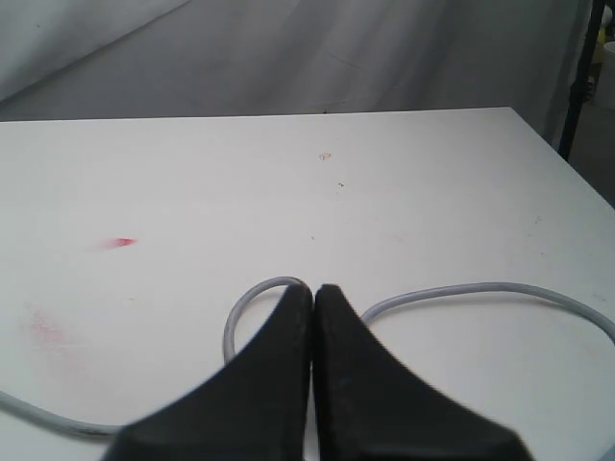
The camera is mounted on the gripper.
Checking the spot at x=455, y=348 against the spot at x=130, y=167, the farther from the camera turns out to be the spot at x=130, y=167.
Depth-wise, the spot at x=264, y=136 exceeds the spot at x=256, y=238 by 18.3 cm.
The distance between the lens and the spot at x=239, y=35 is 89.1 cm.
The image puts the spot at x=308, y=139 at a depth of 61.1 cm.
